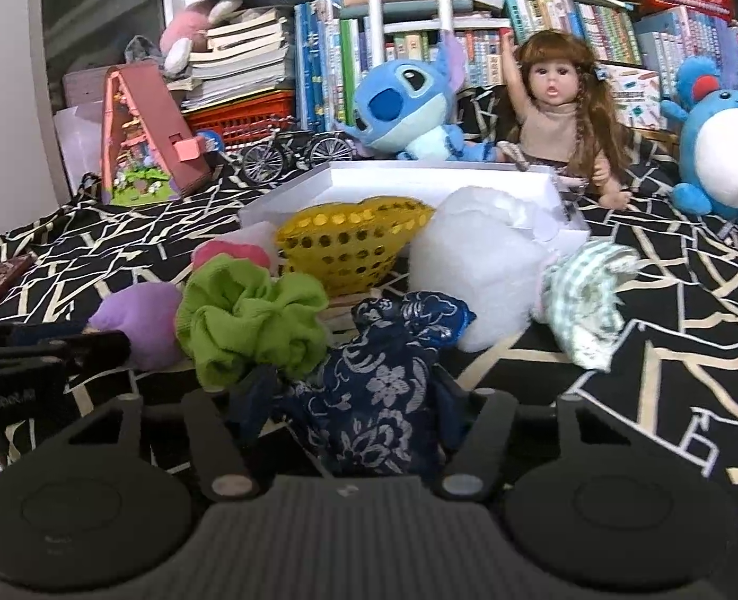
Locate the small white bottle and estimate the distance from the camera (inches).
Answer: I don't see the small white bottle anywhere in the frame.
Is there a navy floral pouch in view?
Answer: Yes.
